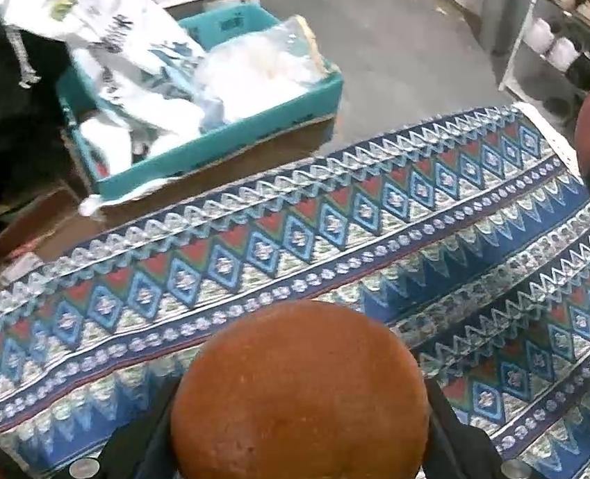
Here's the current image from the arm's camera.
Camera-wise, the point at (383, 123) or the point at (217, 227), which is closer? Reply in plain English. Answer: It looks like the point at (217, 227) is nearer.
Camera-wise, the point at (529, 77) or the point at (55, 419), which is closer? Reply in plain English. Answer: It looks like the point at (55, 419) is nearer.
Camera-wise, the point at (33, 232) or the point at (112, 363), which is closer? Reply in plain English. Answer: It looks like the point at (112, 363) is nearer.
